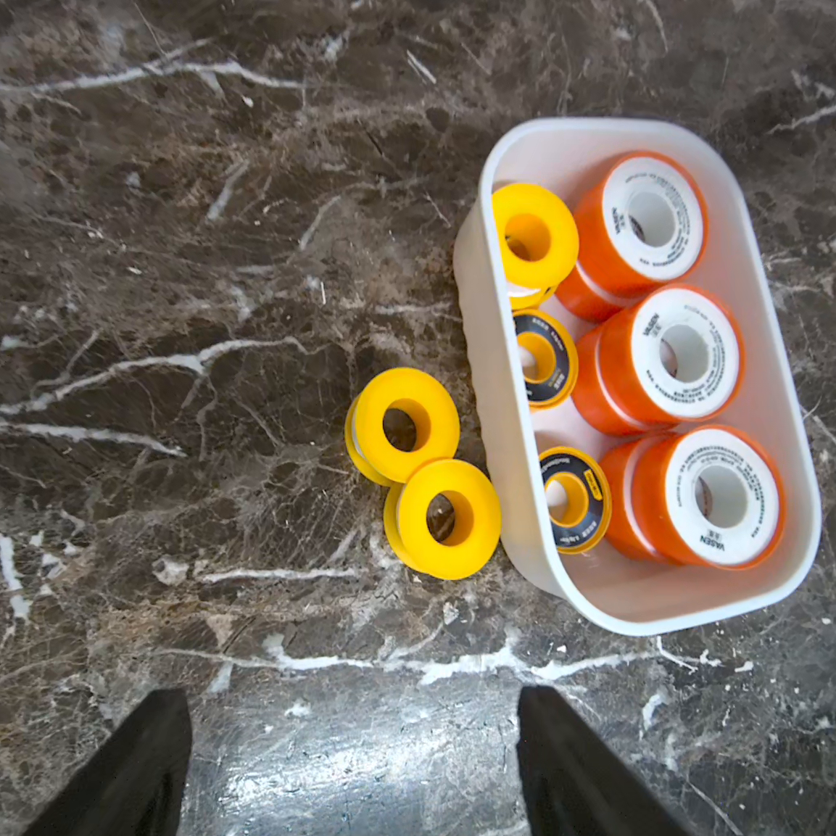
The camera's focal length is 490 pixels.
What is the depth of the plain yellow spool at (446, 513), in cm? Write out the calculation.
True span ≈ 5.8 cm
Edges: (426, 464), (472, 573)
Span in the image = √((472 − 426)² + (573 − 464)²) = 118 px
Depth = focal length × true span / span in the image = 490 × 5.8 / 118 = 24.1 cm
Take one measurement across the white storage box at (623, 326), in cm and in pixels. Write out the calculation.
True span ≈ 24.7 cm
Edges: (584, 118), (681, 628)
Span in the image = √((681 − 584)² + (628 − 118)²) = 519 px
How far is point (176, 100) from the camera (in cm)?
28.4
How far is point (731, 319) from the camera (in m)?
0.28
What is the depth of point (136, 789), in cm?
7.4
